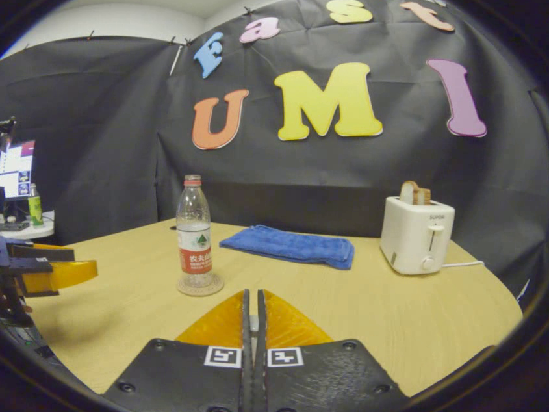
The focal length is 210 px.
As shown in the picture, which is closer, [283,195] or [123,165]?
[283,195]

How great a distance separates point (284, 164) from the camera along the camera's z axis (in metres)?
0.68

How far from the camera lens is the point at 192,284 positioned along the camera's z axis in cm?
33.2

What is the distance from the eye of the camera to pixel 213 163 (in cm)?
82.4

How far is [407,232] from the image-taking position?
0.35 meters

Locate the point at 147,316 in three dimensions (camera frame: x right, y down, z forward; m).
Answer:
(-0.186, 0.193, 0.225)

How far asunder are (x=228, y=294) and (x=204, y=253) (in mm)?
95

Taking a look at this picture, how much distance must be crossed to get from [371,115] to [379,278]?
19.68 inches

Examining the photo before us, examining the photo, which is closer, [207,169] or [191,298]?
[191,298]

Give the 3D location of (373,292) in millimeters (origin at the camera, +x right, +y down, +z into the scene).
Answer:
(185, 179, 318)

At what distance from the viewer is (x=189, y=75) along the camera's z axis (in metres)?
0.89

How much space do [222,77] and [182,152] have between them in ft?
1.54

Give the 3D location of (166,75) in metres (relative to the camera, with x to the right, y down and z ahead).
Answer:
(-0.670, -0.953, 0.932)

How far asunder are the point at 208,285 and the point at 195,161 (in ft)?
2.31

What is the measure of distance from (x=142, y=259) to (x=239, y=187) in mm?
464

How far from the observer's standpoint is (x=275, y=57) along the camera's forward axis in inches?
25.12

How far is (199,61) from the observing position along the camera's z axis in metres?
0.85

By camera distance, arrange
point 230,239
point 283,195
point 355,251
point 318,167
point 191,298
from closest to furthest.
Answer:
1. point 191,298
2. point 355,251
3. point 230,239
4. point 318,167
5. point 283,195

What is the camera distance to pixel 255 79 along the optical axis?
0.70 metres

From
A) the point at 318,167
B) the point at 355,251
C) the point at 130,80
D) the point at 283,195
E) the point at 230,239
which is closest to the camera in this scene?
the point at 355,251

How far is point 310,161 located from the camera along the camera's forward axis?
2.096 feet

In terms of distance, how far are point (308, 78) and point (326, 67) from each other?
0.08 metres

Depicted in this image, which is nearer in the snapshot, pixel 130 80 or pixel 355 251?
pixel 355 251
